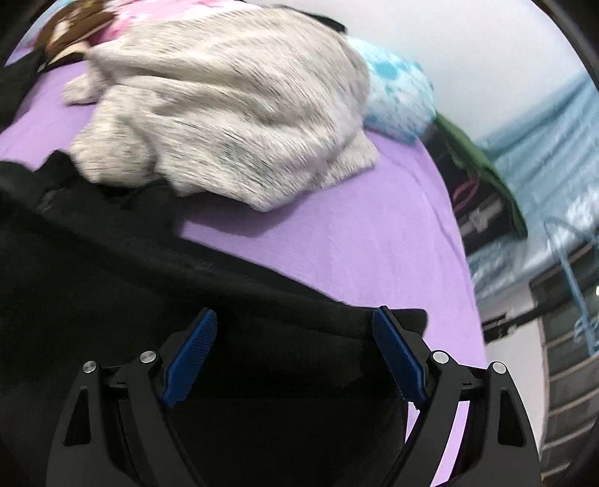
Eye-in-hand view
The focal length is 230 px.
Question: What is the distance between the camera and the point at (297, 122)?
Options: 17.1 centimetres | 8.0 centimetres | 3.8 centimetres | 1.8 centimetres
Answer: 17.1 centimetres

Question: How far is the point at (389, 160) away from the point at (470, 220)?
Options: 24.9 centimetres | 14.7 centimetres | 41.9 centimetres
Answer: 41.9 centimetres

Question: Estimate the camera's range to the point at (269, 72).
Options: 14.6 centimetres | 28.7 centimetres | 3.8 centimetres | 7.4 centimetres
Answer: 14.6 centimetres

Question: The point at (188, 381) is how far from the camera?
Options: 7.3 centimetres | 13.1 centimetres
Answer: 7.3 centimetres

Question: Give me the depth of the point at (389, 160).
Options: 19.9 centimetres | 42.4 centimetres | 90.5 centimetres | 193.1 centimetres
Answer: 42.4 centimetres

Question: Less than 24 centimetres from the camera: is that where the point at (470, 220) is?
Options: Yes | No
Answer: No

